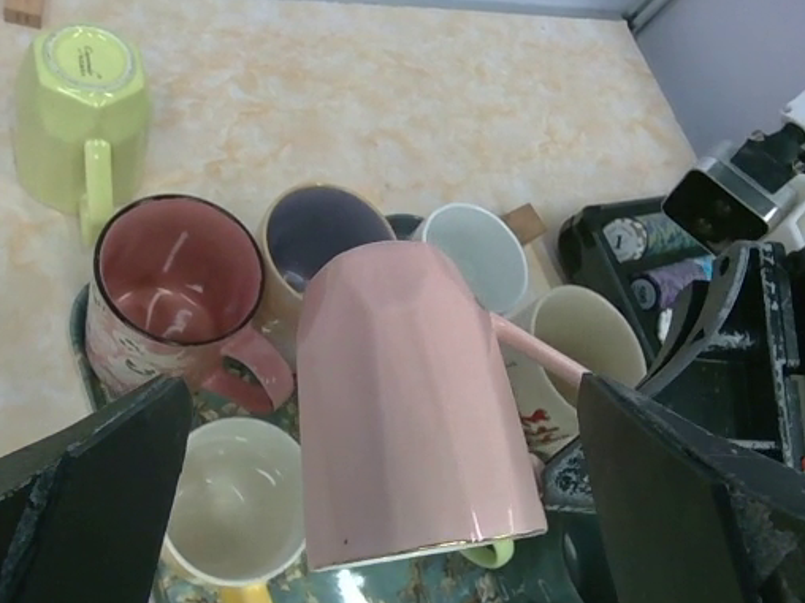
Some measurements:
> In the picture, would the pink mug at [414, 455] be moved right or left to get to the yellow mug at [83, 98]?
Left
> Against the yellow mug at [83, 98], is the pink mug at [414, 455] farther from or nearer to the camera? Reply farther or closer.
Closer
> As seen in the frame, should the pink mug at [414, 455] be carried up or down to reach the yellow mug at [83, 98]?
Up
> Is the yellow mug at [83, 98] over 4 centimeters wide?
Yep
